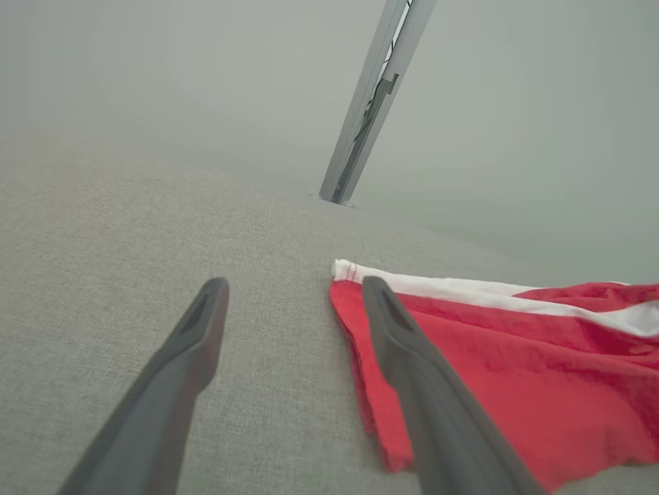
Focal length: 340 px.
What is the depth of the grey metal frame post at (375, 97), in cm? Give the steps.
Real span ≈ 7.0 cm
Edges: (355, 89), (390, 104)
Span in the image = √((390 − 355)² + (104 − 89)²) = 38 px
Depth = focal length × real span / span in the image = 340 × 7.0 / 38 = 62.6 cm
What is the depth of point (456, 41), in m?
0.545
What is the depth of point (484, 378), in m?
0.219
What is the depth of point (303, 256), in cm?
30.0
